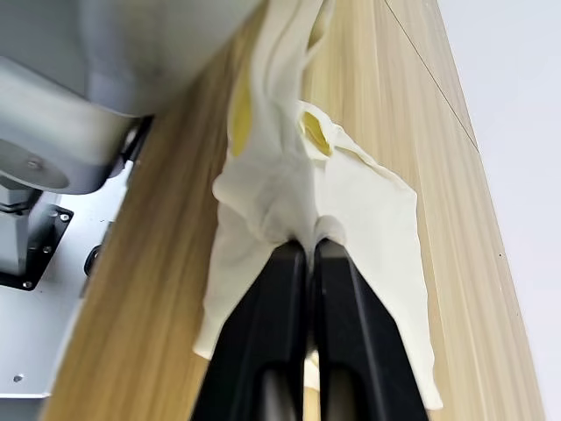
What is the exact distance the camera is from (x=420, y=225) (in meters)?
0.360

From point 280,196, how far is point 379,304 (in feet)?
0.166

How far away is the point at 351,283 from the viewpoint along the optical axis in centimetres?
6.8

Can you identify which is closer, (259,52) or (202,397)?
(202,397)

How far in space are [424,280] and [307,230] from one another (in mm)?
289

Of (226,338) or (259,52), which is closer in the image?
(226,338)

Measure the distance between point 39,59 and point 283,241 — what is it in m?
0.095

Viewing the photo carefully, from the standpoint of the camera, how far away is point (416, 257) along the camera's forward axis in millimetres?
313

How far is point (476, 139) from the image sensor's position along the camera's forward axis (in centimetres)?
68.1

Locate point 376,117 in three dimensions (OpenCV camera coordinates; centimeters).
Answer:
(12.2, -14.2, 35.9)

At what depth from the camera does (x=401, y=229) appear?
30.7 centimetres

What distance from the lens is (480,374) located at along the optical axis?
0.370 meters

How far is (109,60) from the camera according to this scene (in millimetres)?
91

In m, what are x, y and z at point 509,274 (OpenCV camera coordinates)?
(0.490, 0.113, 0.582)

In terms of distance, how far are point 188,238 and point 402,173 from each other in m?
0.313

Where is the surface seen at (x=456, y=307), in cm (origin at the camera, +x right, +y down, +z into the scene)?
(23.5, 11.6, 36.9)

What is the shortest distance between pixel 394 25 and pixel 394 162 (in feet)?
1.073

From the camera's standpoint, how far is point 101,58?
0.082 meters

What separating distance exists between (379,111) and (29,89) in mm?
362

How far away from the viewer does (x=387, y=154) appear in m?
0.354
